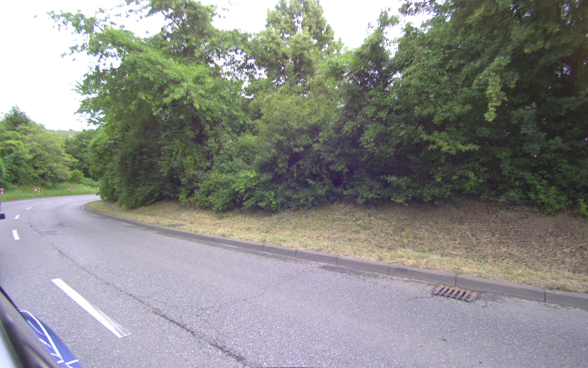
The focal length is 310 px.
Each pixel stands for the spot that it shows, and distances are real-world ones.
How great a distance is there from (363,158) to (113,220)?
41.2 ft

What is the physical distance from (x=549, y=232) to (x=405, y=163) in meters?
3.10

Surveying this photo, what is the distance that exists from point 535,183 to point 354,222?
3.81 m

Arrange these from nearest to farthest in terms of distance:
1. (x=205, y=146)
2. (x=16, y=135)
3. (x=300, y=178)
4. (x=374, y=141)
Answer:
1. (x=374, y=141)
2. (x=300, y=178)
3. (x=205, y=146)
4. (x=16, y=135)

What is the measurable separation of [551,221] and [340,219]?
4.35 meters

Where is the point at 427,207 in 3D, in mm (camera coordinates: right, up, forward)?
(3281, -574, 7285)

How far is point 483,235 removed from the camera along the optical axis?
5910 mm

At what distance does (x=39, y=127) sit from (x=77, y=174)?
11309 millimetres

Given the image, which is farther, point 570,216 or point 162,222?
point 162,222

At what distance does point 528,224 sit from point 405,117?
321 centimetres

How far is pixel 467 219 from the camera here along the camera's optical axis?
646 centimetres

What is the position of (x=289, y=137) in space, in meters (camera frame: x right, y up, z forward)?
(0.00, 1.27, 8.82)

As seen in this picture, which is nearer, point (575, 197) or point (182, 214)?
point (575, 197)

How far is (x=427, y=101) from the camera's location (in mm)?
5913

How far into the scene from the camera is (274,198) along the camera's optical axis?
993 cm

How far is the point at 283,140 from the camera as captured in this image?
900 cm

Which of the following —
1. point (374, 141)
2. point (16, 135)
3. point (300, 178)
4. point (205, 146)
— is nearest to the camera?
point (374, 141)

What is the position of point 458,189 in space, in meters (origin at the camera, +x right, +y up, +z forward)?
(4.04, -0.16, 7.28)

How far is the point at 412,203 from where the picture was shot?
24.8 feet

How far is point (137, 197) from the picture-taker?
18464 millimetres

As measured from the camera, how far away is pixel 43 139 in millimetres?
52426

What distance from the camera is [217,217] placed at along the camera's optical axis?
1168 cm

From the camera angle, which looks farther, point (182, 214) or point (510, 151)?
point (182, 214)
